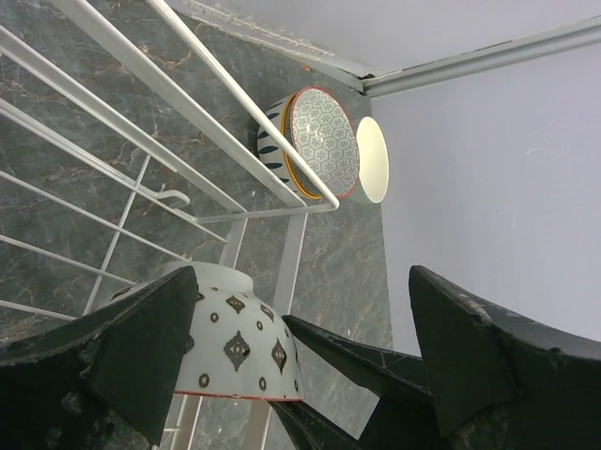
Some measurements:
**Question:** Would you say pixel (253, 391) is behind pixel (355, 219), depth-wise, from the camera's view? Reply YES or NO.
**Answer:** NO

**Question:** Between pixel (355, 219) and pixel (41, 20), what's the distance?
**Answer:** approx. 464 millimeters

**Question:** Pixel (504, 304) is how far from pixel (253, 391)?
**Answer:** approx. 627 millimeters

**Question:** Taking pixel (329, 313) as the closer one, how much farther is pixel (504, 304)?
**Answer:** approx. 133 millimeters

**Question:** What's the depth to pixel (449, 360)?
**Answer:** approx. 105 millimeters

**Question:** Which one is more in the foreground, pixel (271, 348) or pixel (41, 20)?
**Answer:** pixel (271, 348)

